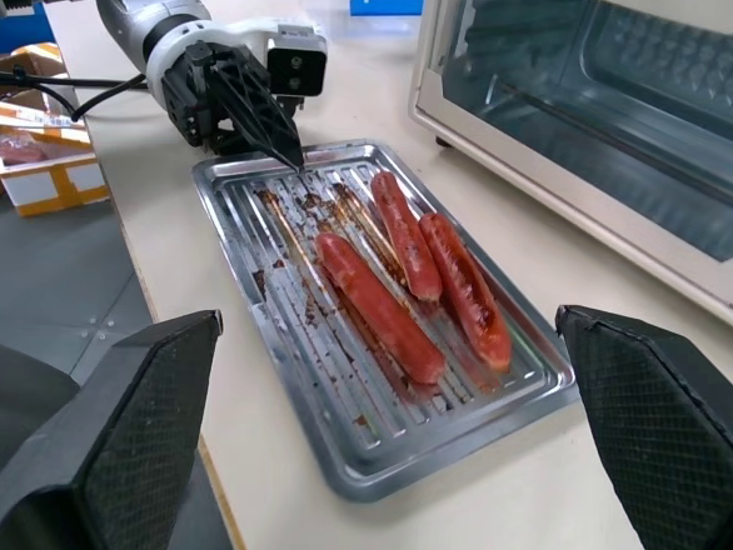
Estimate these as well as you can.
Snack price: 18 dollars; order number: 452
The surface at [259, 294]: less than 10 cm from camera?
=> no
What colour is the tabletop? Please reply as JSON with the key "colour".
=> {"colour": "cream"}
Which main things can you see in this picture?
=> I can see three sausages on a ridged metal tray, a robot arm with a black gripper, a toaster oven, a table and some cardboard boxes on the floor.
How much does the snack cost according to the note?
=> The snack costs 18 dollars.
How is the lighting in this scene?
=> Bright and fairly even
